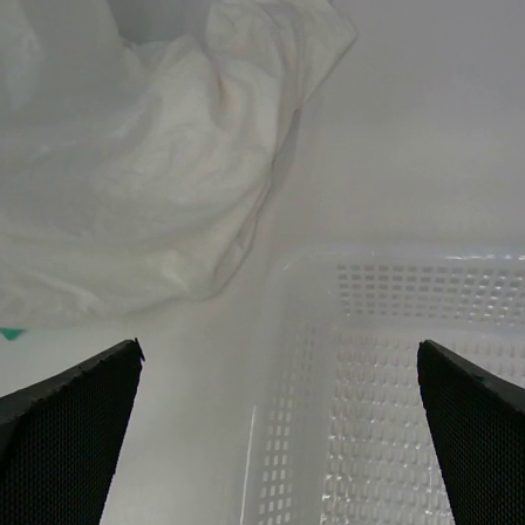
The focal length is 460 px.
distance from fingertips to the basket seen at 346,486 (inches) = 11.1
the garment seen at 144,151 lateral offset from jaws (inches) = 5.1 left
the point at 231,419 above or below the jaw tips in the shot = below
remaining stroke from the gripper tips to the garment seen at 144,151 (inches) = 11.6
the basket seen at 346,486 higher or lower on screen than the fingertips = lower
